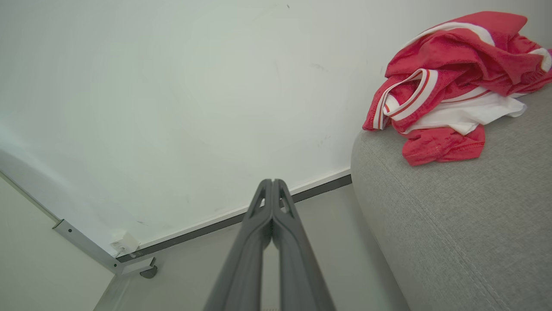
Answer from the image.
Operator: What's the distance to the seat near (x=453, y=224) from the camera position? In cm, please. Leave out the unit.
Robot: 21.1
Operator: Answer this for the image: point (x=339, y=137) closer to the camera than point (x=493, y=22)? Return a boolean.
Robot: false
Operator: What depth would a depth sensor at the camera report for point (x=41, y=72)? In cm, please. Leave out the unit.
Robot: 58.2
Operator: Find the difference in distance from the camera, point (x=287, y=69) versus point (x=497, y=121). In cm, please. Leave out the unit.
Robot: 34.7
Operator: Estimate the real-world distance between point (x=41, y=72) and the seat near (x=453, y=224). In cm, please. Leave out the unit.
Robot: 101.3
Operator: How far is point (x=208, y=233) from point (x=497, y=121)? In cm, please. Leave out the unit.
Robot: 96.1
